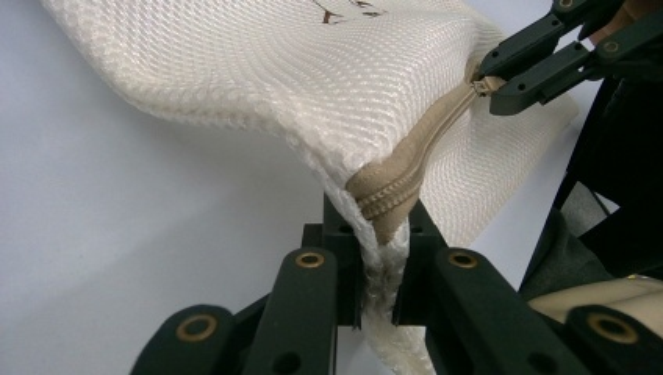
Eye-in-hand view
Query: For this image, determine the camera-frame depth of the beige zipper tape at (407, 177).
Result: about 8.1 centimetres
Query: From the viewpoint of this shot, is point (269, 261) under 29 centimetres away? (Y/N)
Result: Y
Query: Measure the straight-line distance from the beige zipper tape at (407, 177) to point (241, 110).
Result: about 4.3 centimetres
